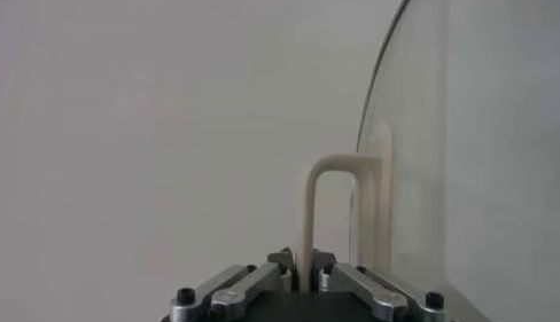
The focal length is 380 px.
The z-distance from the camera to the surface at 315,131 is 54.9 cm.
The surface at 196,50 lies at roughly 55.6 cm from the camera.
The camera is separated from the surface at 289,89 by 54.8 cm.
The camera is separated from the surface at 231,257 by 56.7 cm.
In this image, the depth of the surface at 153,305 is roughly 57.8 cm.
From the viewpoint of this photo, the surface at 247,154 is 55.8 cm away.
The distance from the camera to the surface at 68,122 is 57.4 cm.
